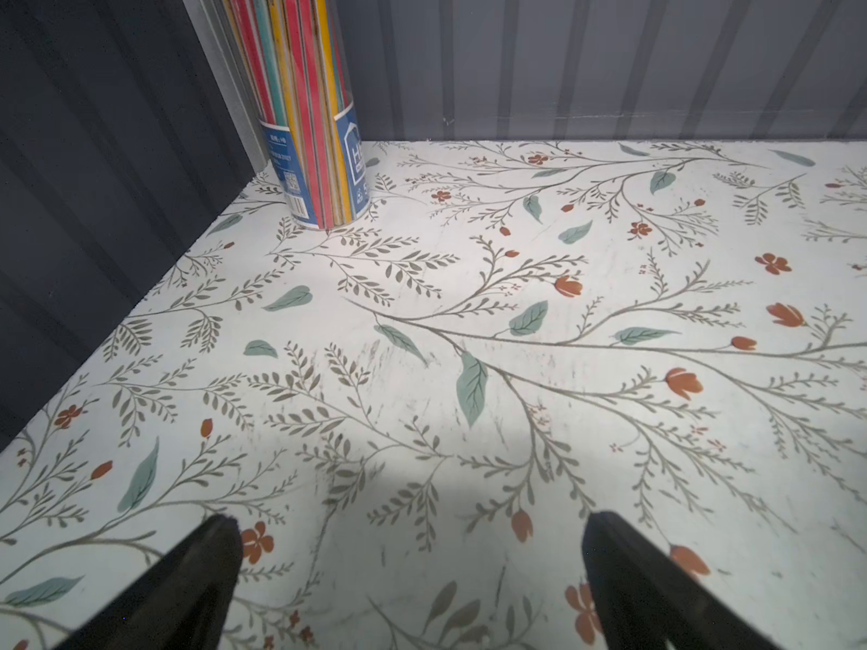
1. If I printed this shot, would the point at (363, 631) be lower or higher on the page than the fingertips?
lower
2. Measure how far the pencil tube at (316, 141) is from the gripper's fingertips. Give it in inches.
approx 8.9 in
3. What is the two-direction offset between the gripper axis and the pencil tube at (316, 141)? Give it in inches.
2.3 in to the left, 3.2 in up
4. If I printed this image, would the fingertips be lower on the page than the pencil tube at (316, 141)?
yes
